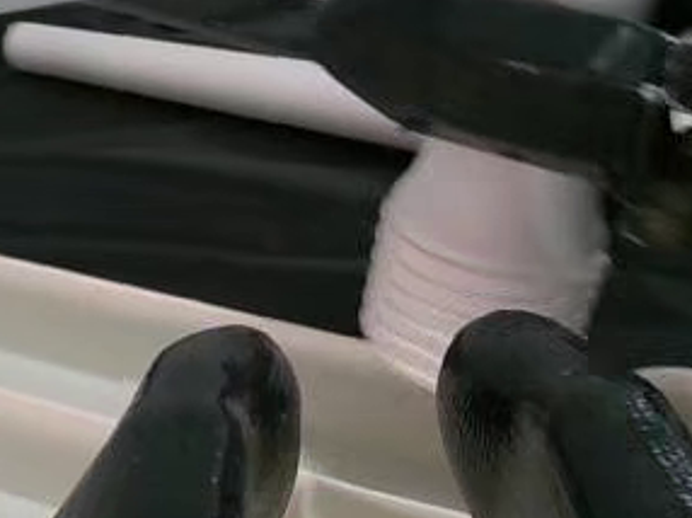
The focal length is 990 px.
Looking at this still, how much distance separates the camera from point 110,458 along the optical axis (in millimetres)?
70

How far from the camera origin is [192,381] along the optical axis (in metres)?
0.08

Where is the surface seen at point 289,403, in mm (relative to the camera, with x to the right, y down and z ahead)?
(-6, 15, 98)

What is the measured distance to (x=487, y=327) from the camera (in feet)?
0.33

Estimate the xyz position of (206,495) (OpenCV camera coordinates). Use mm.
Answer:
(-9, 16, 65)

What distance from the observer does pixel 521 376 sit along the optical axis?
85 mm

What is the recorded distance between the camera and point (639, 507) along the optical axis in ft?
0.21

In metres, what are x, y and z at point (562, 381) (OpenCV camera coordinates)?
(0.017, 0.010, 0.080)

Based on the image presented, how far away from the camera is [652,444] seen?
7.1 centimetres

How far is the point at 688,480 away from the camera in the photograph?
6.7 cm

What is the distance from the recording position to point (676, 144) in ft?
0.49

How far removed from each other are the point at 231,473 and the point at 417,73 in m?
0.11

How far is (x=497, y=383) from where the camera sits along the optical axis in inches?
3.46
